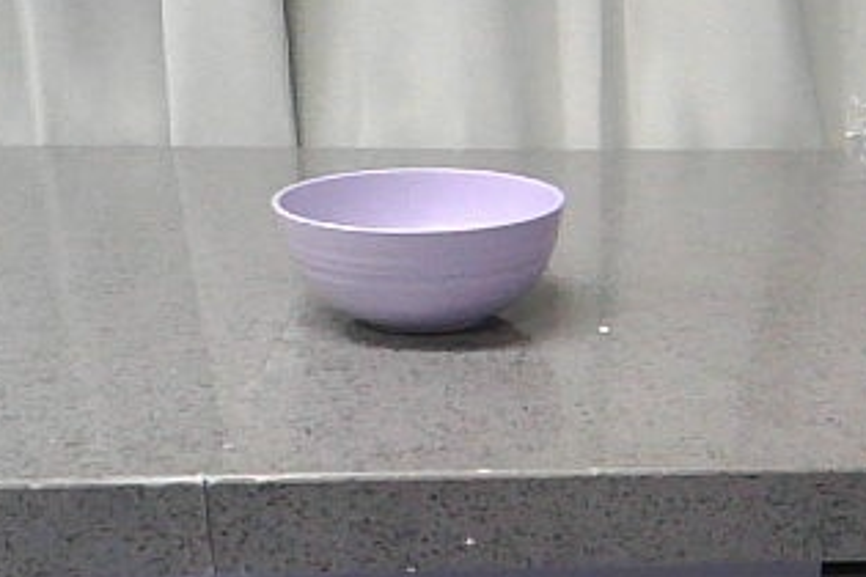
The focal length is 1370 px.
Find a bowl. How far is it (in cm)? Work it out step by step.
Location: (411, 245)
Endpoints: (290, 250), (551, 250)
Apparent span = 551 - 290 = 261 px
True span: about 11.5 cm
Distance from the camera = focal length * true span / apparent span = 1370 * 11.5 / 261 = 60.4 cm
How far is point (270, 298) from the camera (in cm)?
68.6
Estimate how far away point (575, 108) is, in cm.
109.0
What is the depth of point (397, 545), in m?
0.496
